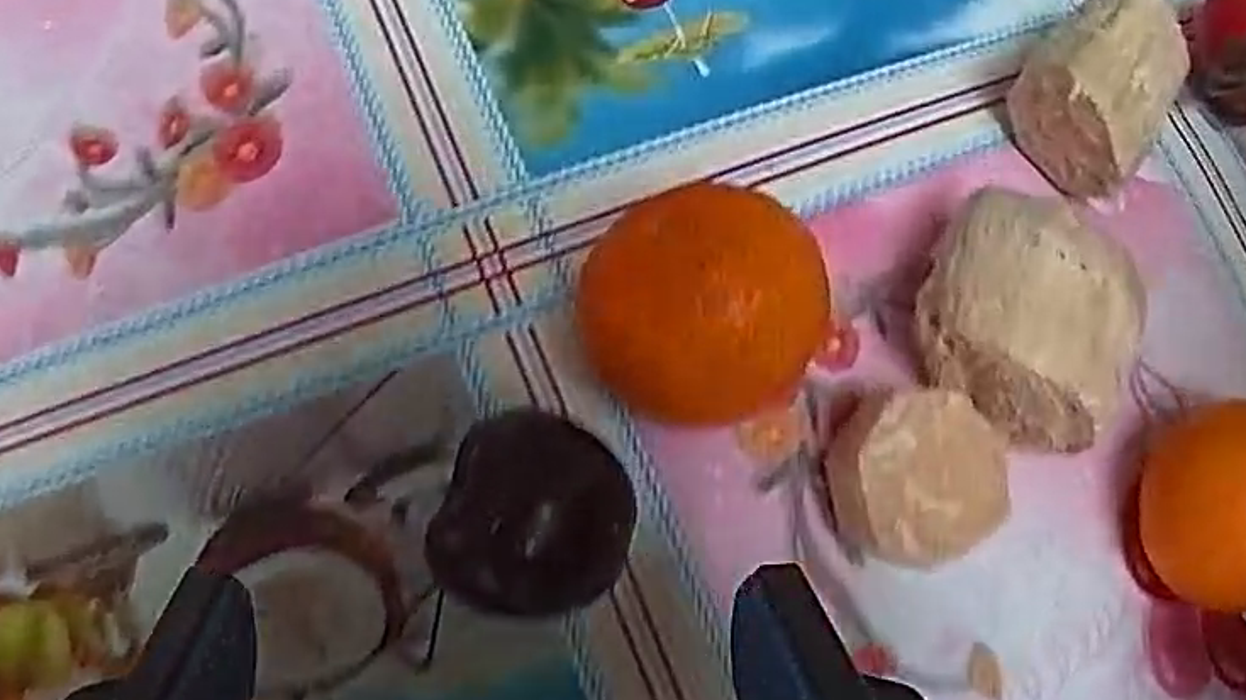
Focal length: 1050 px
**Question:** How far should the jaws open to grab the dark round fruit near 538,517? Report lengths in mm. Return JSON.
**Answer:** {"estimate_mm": 26}

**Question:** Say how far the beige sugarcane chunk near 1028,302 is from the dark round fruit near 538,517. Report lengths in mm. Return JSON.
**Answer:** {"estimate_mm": 75}

